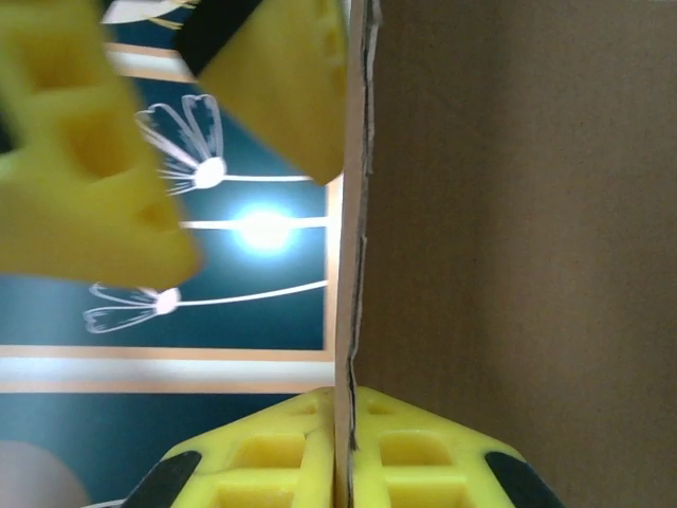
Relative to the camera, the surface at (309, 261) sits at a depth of 18 inches.
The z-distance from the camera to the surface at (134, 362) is 16 inches.
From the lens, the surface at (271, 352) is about 17 inches away.
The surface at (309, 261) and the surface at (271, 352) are 4 inches apart.
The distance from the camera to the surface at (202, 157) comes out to 19 inches.
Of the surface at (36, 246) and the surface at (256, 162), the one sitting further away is the surface at (256, 162).
